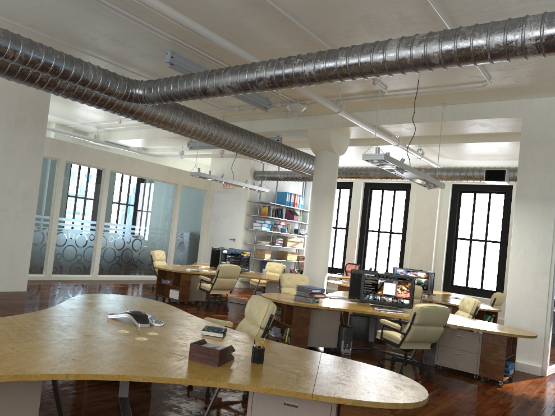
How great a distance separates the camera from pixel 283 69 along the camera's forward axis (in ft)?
18.5

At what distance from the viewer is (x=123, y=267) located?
44.9 feet

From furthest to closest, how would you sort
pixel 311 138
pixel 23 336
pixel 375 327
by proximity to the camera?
pixel 311 138, pixel 375 327, pixel 23 336

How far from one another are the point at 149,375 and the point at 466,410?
4.38 metres

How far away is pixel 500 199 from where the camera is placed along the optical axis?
22994 millimetres

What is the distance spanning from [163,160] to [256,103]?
9.71 meters

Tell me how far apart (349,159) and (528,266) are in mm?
8209

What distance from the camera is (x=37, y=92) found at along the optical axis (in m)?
9.39

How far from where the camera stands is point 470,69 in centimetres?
802

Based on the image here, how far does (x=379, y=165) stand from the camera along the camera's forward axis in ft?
25.3

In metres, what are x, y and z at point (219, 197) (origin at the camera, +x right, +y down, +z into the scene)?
(-1.93, -0.35, 16.53)

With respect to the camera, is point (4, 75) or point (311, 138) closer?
point (4, 75)

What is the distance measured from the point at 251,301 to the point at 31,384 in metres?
2.88

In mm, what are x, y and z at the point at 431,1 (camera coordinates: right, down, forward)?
(1621, -2231, 5829)

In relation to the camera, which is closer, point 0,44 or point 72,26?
point 0,44

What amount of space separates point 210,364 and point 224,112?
8606 mm

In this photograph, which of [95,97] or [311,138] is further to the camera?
[311,138]

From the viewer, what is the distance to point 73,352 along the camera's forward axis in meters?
3.11

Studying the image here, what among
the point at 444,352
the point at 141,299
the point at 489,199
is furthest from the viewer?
the point at 489,199

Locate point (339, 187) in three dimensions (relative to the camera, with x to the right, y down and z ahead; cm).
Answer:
(217, -74, 1877)

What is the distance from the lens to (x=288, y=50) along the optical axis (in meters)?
7.55

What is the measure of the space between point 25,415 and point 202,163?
17.9 m

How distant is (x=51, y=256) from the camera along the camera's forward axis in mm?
11543
